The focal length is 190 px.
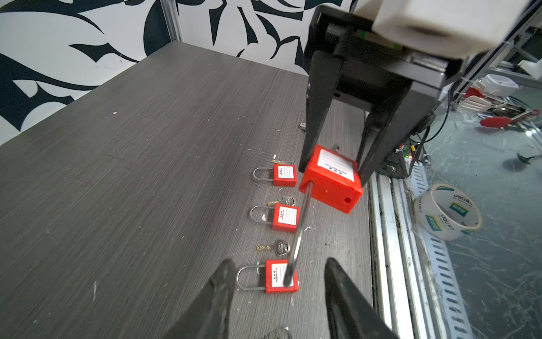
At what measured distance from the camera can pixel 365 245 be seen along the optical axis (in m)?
0.330

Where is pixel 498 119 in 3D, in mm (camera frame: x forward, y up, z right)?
(576, 119, 673)

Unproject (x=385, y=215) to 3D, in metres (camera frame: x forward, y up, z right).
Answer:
(0.369, -0.099, 0.209)

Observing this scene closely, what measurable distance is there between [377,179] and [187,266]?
0.404 metres

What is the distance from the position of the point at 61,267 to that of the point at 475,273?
2.069 feet

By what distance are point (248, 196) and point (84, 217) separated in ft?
0.850

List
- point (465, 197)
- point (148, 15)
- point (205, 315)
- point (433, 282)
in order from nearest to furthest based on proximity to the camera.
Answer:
point (205, 315)
point (433, 282)
point (465, 197)
point (148, 15)

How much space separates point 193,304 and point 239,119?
45.3 cm

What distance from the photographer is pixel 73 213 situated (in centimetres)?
30.1

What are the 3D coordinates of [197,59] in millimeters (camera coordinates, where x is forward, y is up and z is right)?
(644, 325, -274)

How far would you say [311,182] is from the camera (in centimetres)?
12.6

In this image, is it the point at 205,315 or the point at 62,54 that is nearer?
the point at 205,315

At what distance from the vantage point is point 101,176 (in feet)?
1.135

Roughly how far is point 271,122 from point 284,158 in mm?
118

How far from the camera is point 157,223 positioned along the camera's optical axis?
30.7 centimetres

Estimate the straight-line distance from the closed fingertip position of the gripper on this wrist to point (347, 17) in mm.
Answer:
147

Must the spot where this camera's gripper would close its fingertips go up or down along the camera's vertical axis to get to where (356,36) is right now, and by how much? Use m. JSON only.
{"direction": "up", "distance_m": 0.125}

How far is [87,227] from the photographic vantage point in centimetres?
29.1

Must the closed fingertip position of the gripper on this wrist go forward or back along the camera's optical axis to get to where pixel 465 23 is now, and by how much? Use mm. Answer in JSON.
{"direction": "back", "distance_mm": 31}

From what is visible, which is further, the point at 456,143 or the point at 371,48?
the point at 456,143

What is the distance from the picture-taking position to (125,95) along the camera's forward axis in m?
0.490

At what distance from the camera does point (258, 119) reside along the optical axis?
0.495 m

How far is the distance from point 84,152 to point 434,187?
686 mm

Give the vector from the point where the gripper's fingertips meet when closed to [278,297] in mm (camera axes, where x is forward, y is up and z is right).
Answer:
(175, -130, 1)

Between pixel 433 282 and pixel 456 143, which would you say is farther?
pixel 456 143

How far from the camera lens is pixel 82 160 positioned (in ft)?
1.184

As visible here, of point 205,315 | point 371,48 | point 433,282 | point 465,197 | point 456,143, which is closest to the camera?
point 205,315
